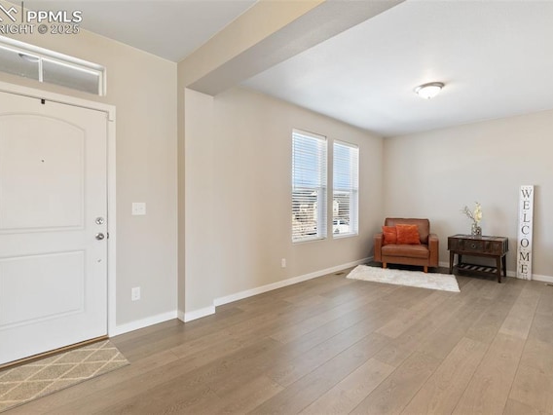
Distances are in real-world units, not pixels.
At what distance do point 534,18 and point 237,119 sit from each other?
2.88m

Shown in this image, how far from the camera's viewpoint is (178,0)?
2.08 meters

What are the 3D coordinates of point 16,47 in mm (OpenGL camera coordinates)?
(-2047, 1258, -2190)

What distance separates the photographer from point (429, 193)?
574 cm

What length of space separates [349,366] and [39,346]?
96.7 inches

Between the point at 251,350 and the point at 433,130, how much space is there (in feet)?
17.7

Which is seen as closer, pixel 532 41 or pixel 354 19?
pixel 354 19

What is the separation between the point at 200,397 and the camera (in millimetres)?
1763

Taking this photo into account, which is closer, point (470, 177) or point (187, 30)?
point (187, 30)

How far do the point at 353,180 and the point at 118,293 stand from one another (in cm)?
441

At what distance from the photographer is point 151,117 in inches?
112

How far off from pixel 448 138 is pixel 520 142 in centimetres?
106

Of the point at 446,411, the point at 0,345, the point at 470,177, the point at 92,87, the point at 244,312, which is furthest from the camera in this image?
the point at 470,177

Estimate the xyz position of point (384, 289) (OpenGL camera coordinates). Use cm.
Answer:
(152, -116, -404)

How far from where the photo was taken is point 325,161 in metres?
4.86

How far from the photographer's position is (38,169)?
7.31 feet

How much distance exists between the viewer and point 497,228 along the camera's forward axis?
16.3 feet

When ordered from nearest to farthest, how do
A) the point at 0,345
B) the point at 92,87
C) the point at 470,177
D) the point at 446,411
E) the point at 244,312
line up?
the point at 446,411 < the point at 0,345 < the point at 92,87 < the point at 244,312 < the point at 470,177

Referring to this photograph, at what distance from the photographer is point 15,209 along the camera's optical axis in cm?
214

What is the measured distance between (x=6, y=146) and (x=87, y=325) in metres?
1.59

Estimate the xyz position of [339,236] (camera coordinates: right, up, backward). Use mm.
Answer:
(1138, -523, -5173)

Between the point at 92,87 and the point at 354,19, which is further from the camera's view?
the point at 92,87

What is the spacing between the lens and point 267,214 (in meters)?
3.96
